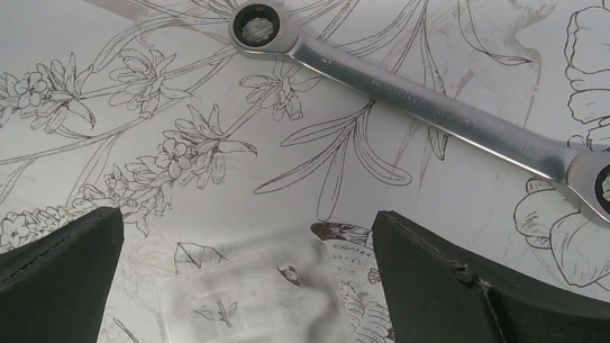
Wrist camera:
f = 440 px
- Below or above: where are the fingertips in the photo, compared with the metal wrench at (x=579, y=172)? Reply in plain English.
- In the photo, the fingertips are below the metal wrench at (x=579, y=172).
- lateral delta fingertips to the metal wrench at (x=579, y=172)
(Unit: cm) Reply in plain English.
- The horizontal offset in the image from the tool tip to the metal wrench at (x=579, y=172) is 16 centimetres to the right.
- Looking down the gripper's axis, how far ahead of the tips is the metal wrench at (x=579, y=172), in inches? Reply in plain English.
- The forward offset of the metal wrench at (x=579, y=172) from the gripper's fingertips along the gripper's axis is 2 inches.
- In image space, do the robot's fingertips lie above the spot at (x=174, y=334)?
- Yes.
